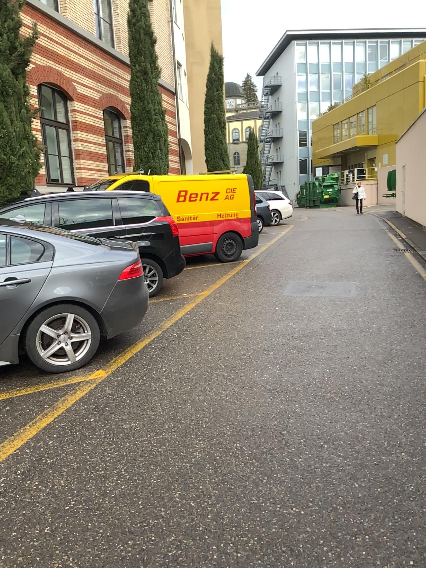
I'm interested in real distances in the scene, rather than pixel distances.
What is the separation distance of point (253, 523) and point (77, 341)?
2.51 m

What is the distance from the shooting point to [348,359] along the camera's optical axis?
4.18 meters

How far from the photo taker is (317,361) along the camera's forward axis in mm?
4195

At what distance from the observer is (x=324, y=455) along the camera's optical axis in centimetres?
273

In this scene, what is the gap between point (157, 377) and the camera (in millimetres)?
3967

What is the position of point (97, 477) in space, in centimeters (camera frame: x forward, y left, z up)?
(262, 63, -111)

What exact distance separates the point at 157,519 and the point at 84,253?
2988mm

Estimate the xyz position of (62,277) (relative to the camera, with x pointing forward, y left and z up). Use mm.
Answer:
(4133, 1314, 4)

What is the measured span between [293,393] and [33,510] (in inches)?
77.5

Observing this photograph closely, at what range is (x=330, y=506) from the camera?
2311 millimetres

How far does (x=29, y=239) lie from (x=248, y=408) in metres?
2.76

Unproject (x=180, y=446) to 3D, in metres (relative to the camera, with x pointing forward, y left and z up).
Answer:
(2.89, 0.20, -1.03)

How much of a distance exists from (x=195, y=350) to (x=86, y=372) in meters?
1.04

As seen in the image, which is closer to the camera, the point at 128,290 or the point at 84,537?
the point at 84,537

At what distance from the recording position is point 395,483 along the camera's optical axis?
8.03 ft

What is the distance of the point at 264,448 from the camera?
283cm

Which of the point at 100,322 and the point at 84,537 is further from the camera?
the point at 100,322

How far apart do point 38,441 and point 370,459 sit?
6.71ft

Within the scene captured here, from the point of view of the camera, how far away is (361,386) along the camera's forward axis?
3637 mm

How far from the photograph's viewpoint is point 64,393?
3.74 m
